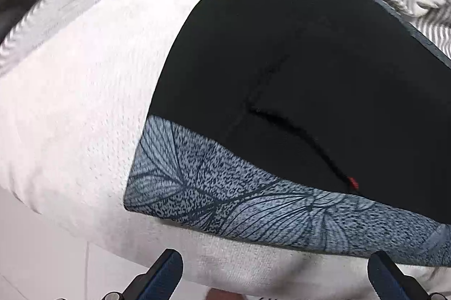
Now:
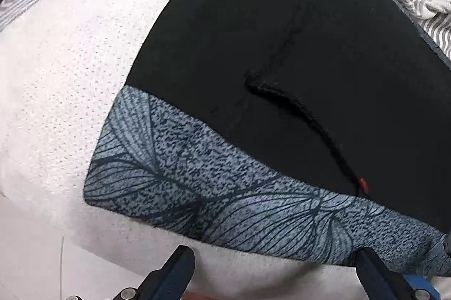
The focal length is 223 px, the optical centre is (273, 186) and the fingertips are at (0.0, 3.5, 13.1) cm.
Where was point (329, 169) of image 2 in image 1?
[321, 171]
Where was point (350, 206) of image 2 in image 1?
[340, 202]
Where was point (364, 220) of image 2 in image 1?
[354, 214]
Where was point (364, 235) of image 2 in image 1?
[354, 226]
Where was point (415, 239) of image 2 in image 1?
[408, 229]
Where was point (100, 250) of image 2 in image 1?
[130, 252]
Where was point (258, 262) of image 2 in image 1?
[267, 253]
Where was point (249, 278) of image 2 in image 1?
[259, 268]
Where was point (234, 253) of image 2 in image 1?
[246, 245]
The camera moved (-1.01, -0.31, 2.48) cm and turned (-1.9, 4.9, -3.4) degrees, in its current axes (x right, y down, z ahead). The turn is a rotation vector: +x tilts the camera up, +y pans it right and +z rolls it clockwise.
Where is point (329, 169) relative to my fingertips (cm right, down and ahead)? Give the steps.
Same point in image 1: (321, 171)
Lens distortion: small
Without the rotation = (321, 171) rotated by (1.9, -4.9, 3.4) degrees = (302, 166)
Shift in x = 302 − 329 = -27 px
Pixels from centre = 302 − 273 = 29 px
Depth = (focal length × move right − pixels from centre × move ahead) ÷ shift = (223 × (-1.01) − 29 × 2.48) ÷ (-27) = (-225.23 − 71.92) ÷ (-27) = -297.15 ÷ (-27) = 11.0 cm
Right of the camera = (x − centre x) × depth ÷ focal length = (329 − 273) × 11.0 ÷ 223 = 2.8 cm
Down from the camera = (y − centre y) × depth ÷ focal length = (169 − 186) × 11.0 ÷ 223 = -0.8 cm
From the fingertips = (right, down, depth) − fingertips = (2.8, -0.8, 11.0) − (0.0, 3.5, 13.1) = (2.8, -4.3, -2.1) cm
If I closed now, would that point be between the fingertips? no
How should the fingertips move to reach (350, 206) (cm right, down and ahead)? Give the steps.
Same point in image 1: (340, 202)
Lens distortion: small
Without the rotation = (340, 202) rotated by (1.9, -4.9, 3.4) degrees = (319, 198)
Shift in x = 319 − 350 = -31 px
Pixels from centre = 319 − 273 = 46 px
Depth = (focal length × move right − pixels from centre × move ahead) ÷ shift = (223 × (-1.01) − 46 × 2.48) ÷ (-31) = (-225.23 − 114.08) ÷ (-31) = -339.31 ÷ (-31) = 10.9 cm
Right of the camera = (x − centre x) × depth ÷ focal length = (350 − 273) × 10.9 ÷ 223 = 3.8 cm
Down from the camera = (y − centre y) × depth ÷ focal length = (206 − 186) × 10.9 ÷ 223 = 1.0 cm
From the fingertips = (right, down, depth) − fingertips = (3.8, 1.0, 10.9) − (0.0, 3.5, 13.1) = (3.8, -2.5, -2.2) cm
If I closed now, would that point be between the fingertips? no
